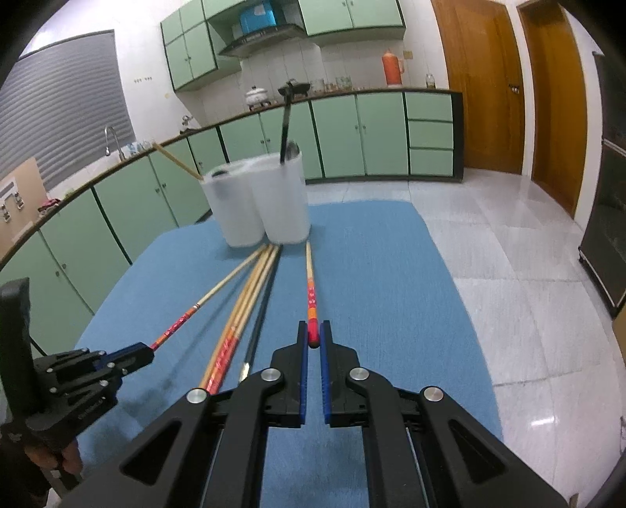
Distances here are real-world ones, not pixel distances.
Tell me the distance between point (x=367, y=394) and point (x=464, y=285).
1.04 m
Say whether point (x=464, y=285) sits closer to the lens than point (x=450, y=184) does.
yep
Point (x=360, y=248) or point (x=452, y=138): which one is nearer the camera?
point (x=360, y=248)
